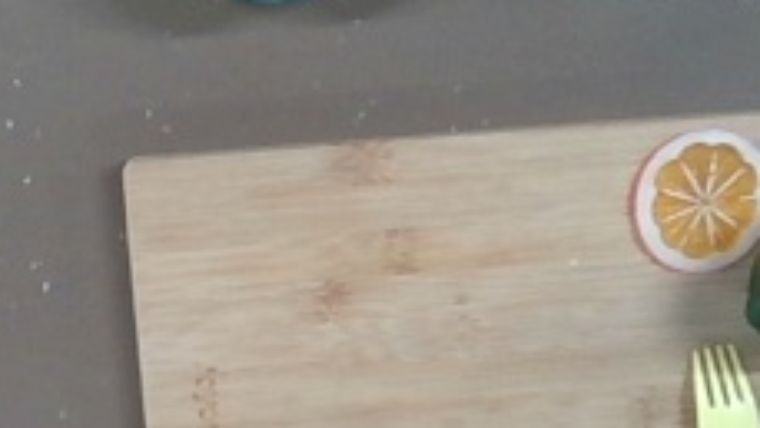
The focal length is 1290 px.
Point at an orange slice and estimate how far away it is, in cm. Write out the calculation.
Pixel: (701, 197)
Opposite edges: (703, 131), (703, 270)
Apparent size = 270 − 131 = 139 px
Real size ≈ 5.7 cm
Depth = focal length × real size / apparent size = 1290 × 5.7 / 139 = 52.9 cm
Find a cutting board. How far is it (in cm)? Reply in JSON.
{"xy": [413, 346], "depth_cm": 53.7}
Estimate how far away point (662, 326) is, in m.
0.536
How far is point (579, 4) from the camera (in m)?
0.519
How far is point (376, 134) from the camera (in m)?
0.529
